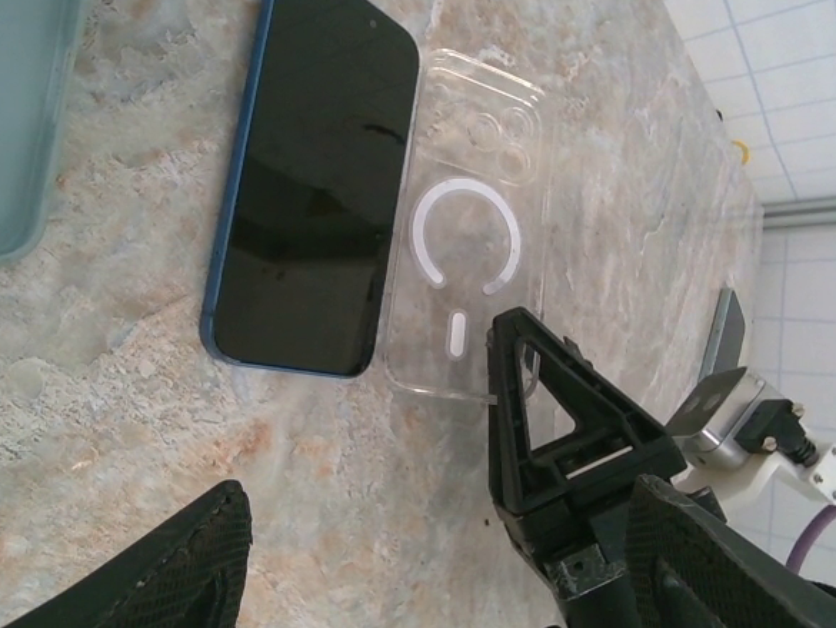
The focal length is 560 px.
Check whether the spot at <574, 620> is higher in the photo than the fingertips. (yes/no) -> no
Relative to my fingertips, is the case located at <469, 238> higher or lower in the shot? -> higher
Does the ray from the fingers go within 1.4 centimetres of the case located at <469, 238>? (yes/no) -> no
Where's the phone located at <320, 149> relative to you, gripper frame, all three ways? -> 4.2 centimetres to the left / 3.3 centimetres up / 14.0 centimetres forward
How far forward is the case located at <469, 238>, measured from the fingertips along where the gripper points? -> 20.2 centimetres
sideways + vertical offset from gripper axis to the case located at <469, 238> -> 1.7 centimetres to the right / 2.3 centimetres down
